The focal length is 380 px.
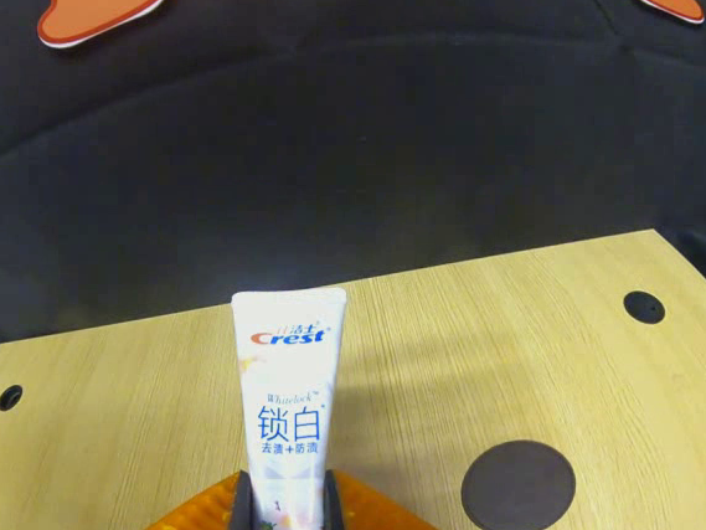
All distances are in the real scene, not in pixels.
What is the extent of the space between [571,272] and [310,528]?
380mm

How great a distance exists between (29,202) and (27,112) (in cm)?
11.9

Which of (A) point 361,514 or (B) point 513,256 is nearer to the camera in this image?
(A) point 361,514

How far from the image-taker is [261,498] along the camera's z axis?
104mm

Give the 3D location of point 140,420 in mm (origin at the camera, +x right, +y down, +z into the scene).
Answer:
(-194, 160, 279)

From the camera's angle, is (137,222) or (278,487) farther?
(137,222)

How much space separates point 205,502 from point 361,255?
299 mm

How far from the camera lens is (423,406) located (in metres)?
0.268

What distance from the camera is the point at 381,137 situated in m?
0.298

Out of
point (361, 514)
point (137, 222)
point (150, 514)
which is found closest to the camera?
point (361, 514)

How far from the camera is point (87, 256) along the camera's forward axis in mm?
329

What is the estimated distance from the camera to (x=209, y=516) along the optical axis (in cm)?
8.8

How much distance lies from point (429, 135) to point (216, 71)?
0.182 metres

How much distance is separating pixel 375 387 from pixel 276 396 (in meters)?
0.196

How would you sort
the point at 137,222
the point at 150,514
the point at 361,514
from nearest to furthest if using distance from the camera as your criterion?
the point at 361,514
the point at 150,514
the point at 137,222

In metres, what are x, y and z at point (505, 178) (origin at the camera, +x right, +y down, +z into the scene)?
(0.153, -0.101, 0.333)

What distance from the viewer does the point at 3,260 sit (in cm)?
29.6

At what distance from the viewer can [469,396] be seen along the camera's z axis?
26.9 cm

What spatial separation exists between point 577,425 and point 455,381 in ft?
0.388

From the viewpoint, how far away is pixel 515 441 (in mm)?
226

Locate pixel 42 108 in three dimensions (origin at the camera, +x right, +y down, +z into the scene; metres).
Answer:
(-0.266, -0.190, 0.221)

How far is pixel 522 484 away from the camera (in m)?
0.196

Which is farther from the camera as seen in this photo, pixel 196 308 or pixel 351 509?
pixel 196 308
